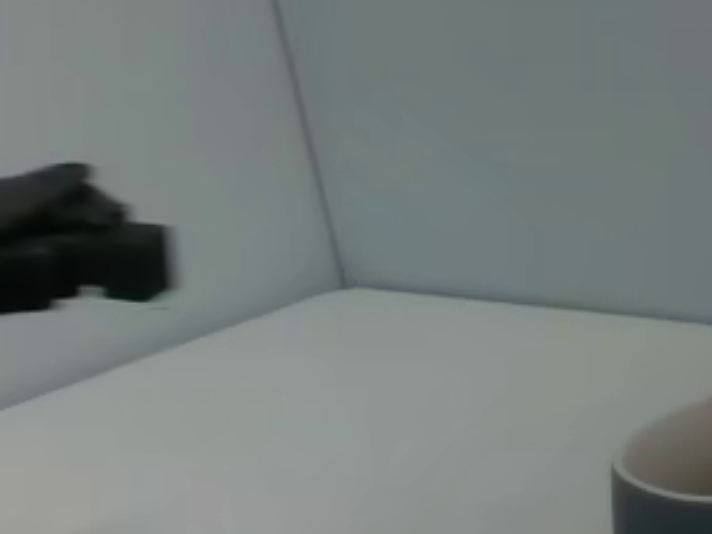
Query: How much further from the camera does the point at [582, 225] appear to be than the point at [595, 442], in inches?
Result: 6.5
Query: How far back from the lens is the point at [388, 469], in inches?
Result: 25.3
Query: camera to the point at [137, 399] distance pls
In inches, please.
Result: 33.3
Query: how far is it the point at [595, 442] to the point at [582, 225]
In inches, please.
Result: 7.5
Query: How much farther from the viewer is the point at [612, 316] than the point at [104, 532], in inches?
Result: 6.0
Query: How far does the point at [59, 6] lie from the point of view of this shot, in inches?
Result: 35.2
